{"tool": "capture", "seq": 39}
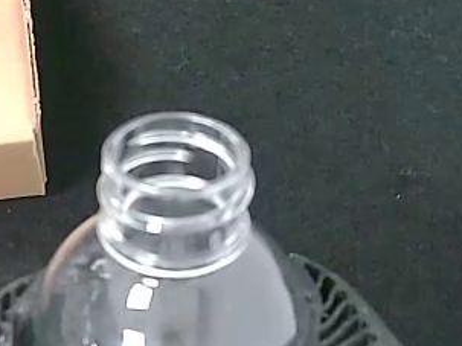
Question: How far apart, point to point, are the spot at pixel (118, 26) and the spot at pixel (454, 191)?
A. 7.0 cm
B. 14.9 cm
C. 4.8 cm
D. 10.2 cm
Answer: B

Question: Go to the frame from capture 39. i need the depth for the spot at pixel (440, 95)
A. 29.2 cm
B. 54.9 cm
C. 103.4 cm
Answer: A

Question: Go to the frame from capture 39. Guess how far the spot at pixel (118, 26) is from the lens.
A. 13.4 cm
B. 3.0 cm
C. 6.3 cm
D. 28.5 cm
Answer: D

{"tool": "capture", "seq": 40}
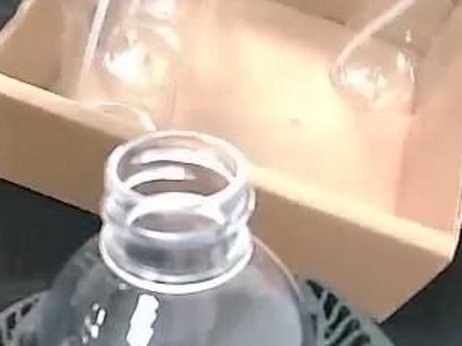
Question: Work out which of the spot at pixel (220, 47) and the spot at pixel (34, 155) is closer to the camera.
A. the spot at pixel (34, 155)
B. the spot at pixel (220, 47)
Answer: A

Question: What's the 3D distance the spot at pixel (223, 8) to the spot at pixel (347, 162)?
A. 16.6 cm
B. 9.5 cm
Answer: B

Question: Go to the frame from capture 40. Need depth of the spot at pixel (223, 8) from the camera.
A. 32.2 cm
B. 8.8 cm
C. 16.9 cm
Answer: A

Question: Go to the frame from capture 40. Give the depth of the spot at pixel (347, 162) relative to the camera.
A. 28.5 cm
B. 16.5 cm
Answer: A

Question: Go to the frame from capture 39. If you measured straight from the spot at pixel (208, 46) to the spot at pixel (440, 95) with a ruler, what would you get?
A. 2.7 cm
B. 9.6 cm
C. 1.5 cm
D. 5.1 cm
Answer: B

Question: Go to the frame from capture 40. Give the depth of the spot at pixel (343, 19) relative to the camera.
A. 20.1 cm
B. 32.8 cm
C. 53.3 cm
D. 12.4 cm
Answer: B

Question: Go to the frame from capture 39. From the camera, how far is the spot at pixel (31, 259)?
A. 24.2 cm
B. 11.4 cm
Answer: A

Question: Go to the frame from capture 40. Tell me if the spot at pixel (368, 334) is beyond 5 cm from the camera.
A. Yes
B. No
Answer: A

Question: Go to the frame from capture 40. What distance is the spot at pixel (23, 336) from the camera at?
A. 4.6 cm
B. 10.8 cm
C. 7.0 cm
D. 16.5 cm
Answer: B

